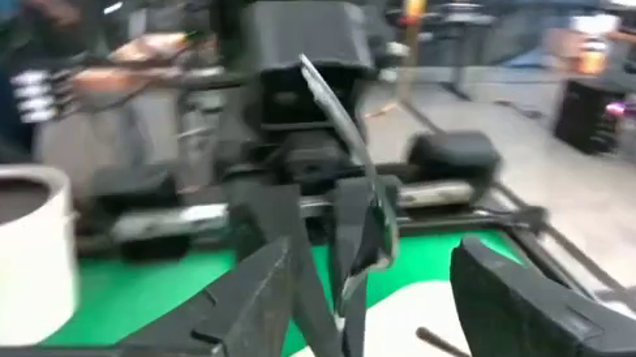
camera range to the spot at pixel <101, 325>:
43 cm
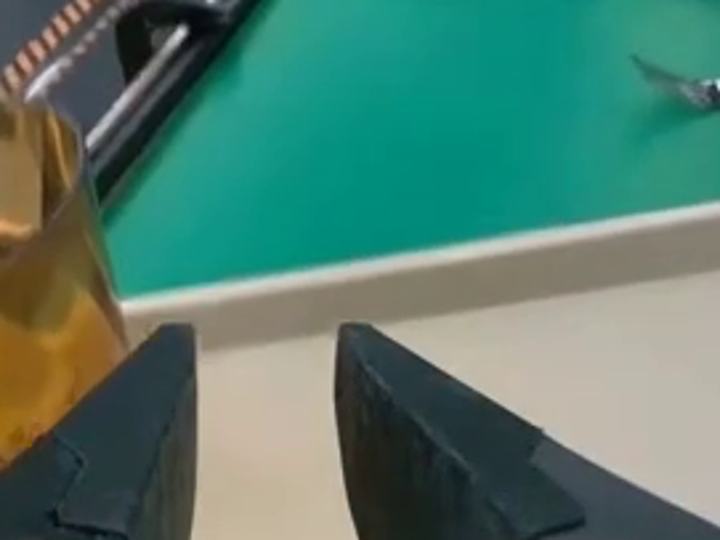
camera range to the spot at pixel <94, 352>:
27 cm
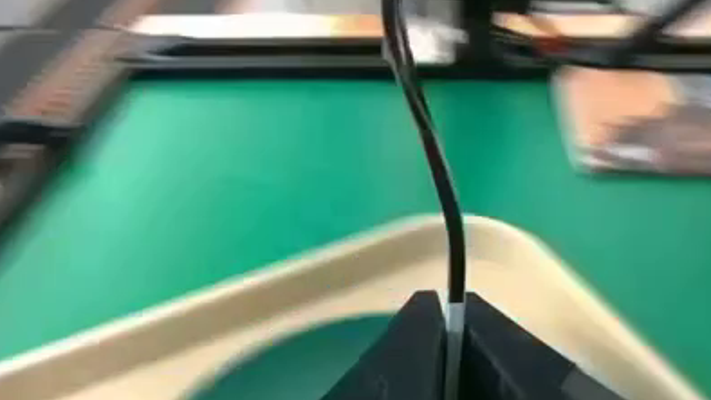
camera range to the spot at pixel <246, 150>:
52 cm
